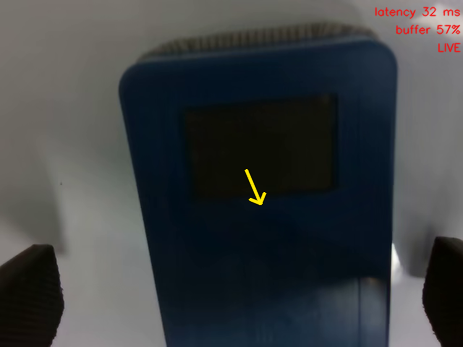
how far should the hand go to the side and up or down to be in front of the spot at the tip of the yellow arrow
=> 0.2 centimetres right, 3.2 centimetres up
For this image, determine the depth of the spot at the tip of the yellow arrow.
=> 9.5 centimetres
